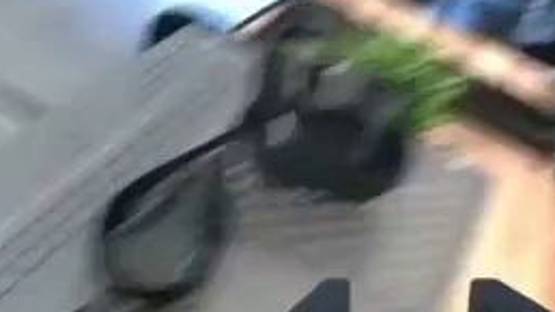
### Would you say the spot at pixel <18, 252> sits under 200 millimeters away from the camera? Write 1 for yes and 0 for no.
0

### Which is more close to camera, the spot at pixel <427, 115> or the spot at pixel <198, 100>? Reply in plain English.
Of the two, the spot at pixel <427, 115> and the spot at pixel <198, 100>, the one nearest the camera is the spot at pixel <198, 100>.

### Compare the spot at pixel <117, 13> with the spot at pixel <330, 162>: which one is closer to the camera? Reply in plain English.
The spot at pixel <117, 13> and the spot at pixel <330, 162> differ in depth, and the closer of them is the spot at pixel <330, 162>.

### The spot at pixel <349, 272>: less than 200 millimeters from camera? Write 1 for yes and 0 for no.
0

